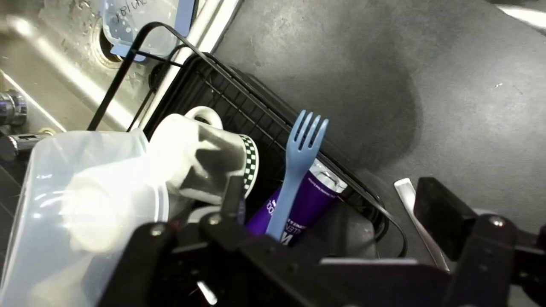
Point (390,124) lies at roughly 0.351 m from the camera.
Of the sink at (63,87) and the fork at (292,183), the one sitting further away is the sink.
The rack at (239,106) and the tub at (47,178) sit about 0.198 m from each other.
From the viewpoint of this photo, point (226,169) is 0.303 m away.
